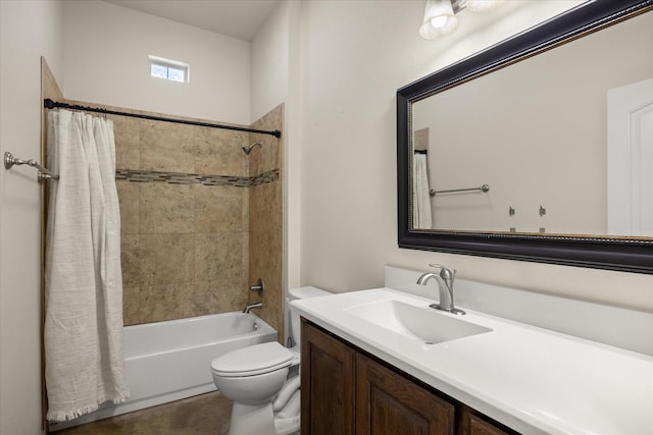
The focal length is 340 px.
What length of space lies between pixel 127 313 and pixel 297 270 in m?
1.46

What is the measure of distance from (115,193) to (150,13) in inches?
68.0

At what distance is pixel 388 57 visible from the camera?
1.69m

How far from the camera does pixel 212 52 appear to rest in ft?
10.3

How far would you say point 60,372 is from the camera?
1865 millimetres

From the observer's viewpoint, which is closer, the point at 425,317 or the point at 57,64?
the point at 425,317

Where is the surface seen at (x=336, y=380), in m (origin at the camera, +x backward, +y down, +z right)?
(-1.13, 0.54, 0.03)

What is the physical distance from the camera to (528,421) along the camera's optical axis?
562mm

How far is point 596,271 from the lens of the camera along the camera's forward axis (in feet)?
3.11

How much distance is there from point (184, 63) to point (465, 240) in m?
2.86

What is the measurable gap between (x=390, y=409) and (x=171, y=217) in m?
2.58

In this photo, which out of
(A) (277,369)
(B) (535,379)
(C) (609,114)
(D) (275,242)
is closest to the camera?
(B) (535,379)

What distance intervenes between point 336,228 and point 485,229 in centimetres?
101

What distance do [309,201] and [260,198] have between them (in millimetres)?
733

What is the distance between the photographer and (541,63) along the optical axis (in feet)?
3.52

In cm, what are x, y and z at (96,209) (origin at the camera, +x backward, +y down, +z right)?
(-202, -5, -136)

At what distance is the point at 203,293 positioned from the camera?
3.04 meters

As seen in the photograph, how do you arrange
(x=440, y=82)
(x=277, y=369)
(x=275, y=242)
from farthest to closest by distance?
(x=275, y=242) → (x=277, y=369) → (x=440, y=82)

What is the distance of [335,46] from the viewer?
6.92 feet

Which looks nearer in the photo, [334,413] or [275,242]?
[334,413]

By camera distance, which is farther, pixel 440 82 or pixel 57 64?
pixel 57 64

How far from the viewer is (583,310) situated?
3.10ft

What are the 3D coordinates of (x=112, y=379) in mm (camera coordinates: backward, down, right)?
(-2055, 972, -1281)
